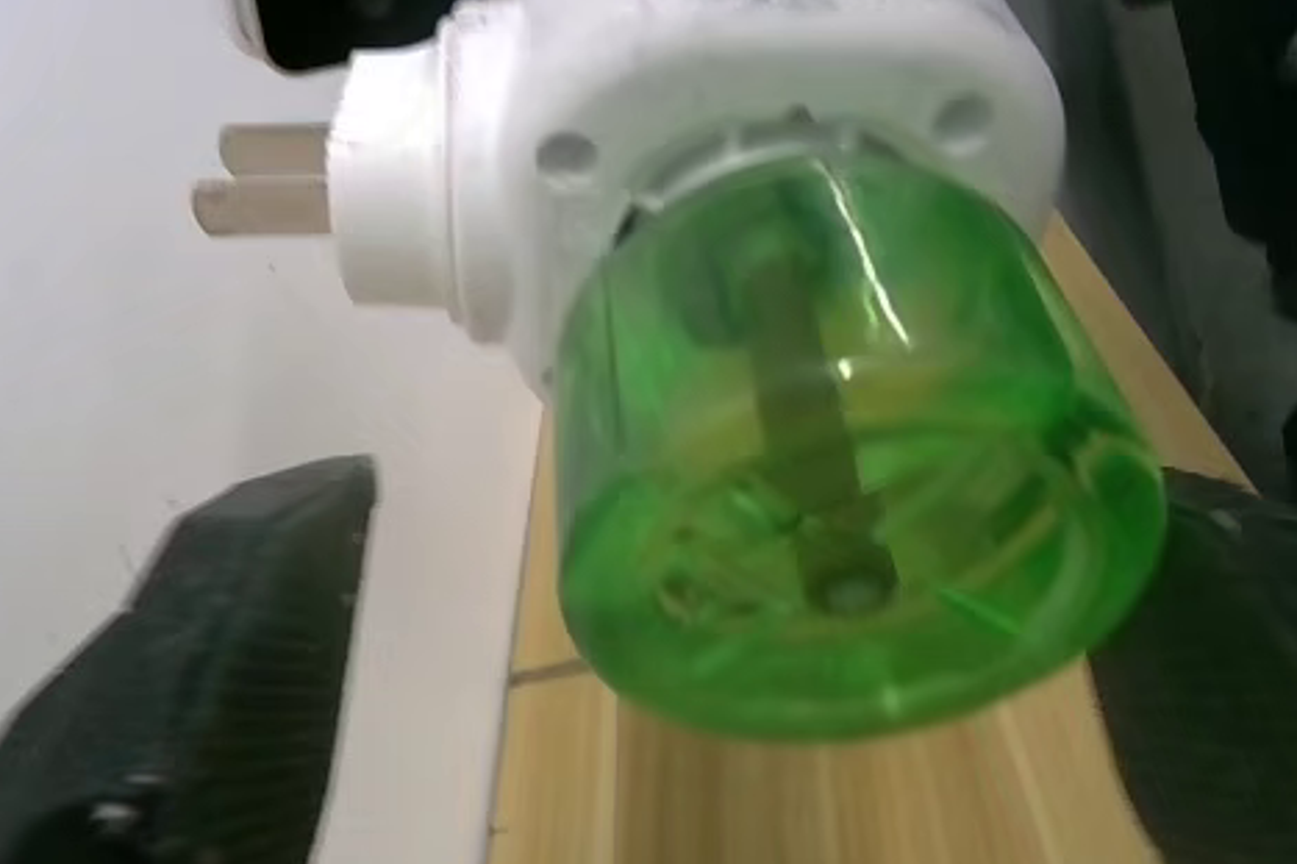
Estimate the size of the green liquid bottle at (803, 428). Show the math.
Physical size ≈ 4.7 cm
Edges: (687, 195), (946, 715)
Size in the image = √((946 − 687)² + (715 − 195)²) = 581 px
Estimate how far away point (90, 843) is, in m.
0.060
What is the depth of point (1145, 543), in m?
0.079
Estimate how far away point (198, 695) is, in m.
0.065
